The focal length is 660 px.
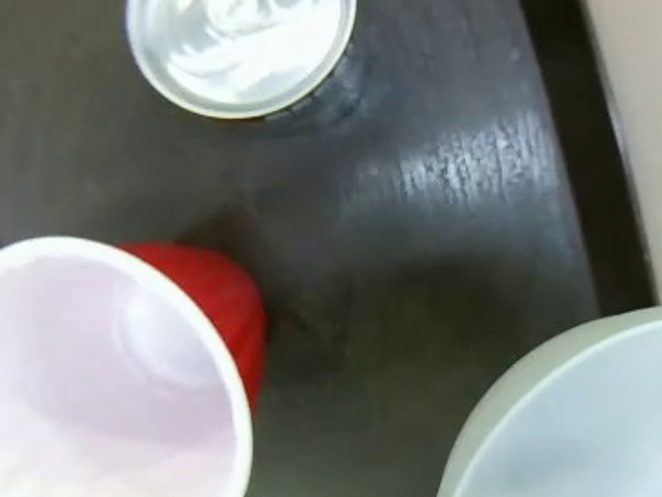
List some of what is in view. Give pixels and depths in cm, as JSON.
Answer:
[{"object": "can", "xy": [240, 4], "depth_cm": 13.8}, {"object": "cup", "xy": [100, 403], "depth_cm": 24.2}]

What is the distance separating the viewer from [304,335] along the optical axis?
0.267m

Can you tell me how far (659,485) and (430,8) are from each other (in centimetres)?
18.8

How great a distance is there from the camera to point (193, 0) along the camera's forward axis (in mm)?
138

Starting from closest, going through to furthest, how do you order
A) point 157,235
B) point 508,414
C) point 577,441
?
point 508,414
point 577,441
point 157,235

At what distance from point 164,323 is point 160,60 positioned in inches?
5.98

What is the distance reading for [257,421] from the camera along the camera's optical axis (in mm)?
274

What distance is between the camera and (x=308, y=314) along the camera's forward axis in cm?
26.5

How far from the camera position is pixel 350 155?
25.5cm

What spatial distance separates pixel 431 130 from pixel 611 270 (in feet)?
0.295

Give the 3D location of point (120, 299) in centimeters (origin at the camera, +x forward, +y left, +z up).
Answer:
(26.8, 8.9, -2.0)

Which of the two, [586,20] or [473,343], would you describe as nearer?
[586,20]

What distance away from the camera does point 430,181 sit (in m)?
0.253

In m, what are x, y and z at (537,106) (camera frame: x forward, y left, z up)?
(0.245, -0.079, 0.056)

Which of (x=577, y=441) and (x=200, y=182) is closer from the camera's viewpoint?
(x=577, y=441)

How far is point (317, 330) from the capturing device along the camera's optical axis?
0.266m

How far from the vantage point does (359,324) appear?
0.865 ft

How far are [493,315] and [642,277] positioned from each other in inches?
2.44
